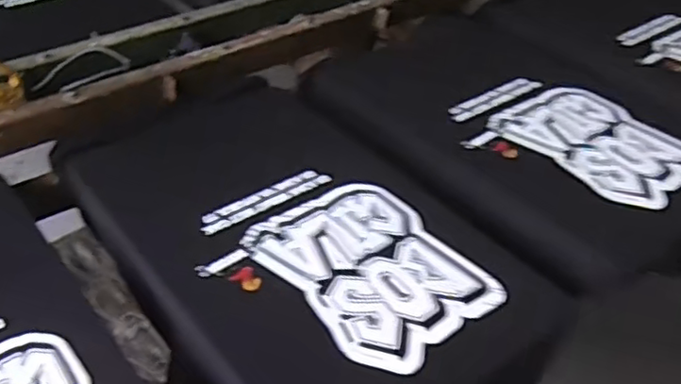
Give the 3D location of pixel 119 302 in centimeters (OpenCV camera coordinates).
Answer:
(-48.2, 23.9, 134.5)

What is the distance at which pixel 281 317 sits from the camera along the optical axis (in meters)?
0.759

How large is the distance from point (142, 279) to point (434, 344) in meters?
0.366

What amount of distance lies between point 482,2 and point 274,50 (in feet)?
1.745

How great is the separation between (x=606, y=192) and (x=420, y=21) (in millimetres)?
518

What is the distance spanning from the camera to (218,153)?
1096mm

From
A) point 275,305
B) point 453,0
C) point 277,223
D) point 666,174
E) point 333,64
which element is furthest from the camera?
point 453,0

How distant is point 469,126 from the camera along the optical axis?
3.680 ft

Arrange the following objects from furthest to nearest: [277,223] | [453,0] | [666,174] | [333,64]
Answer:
[453,0] > [333,64] > [666,174] > [277,223]

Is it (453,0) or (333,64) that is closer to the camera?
(333,64)

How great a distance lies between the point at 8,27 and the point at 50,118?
1.834 ft

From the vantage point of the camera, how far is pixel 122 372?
651 mm

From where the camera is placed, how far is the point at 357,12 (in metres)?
1.294

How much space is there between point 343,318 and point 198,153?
0.453m

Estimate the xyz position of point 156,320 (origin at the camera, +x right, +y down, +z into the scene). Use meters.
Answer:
(-0.242, 0.167, 0.814)

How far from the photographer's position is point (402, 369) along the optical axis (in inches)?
28.53

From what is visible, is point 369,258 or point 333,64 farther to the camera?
point 333,64

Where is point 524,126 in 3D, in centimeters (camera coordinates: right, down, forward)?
(28.2, -10.3, 111.7)

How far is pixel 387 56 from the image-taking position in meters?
1.251

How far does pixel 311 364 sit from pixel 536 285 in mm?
303

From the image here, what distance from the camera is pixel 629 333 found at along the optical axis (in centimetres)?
214.2

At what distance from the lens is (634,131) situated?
1.136m
